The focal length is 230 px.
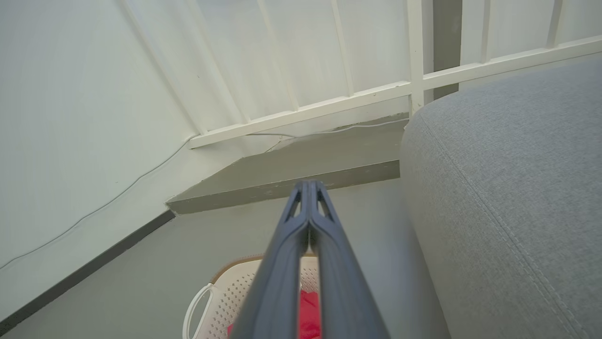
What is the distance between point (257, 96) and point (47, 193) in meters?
0.797

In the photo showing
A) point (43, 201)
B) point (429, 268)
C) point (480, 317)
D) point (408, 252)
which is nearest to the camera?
point (480, 317)

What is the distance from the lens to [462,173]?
0.275 meters

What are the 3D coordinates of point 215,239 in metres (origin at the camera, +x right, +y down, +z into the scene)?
(-0.287, 0.239, 0.775)

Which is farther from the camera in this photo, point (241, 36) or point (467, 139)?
point (241, 36)

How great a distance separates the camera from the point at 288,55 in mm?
903

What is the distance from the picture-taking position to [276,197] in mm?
845

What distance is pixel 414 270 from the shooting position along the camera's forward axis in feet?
1.633

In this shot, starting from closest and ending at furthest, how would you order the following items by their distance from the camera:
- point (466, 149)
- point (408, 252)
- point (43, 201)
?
point (466, 149), point (408, 252), point (43, 201)

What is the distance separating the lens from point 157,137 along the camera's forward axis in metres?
0.839

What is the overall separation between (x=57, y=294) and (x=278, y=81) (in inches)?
45.19

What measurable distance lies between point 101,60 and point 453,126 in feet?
3.123

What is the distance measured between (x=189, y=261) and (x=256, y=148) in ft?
1.787

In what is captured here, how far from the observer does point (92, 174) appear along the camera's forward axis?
0.750 m

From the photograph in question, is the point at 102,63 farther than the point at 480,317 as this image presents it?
Yes

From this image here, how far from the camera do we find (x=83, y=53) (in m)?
0.657

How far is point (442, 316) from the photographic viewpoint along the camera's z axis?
1.357 feet

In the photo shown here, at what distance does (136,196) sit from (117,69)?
44.2cm

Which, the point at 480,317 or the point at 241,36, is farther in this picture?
the point at 241,36

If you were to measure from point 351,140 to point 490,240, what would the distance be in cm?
69.8

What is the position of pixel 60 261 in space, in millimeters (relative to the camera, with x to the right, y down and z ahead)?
(-838, 322, 758)

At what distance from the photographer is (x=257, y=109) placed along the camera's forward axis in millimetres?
1041

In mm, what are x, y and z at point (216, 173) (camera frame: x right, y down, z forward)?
(-371, 21, 1012)
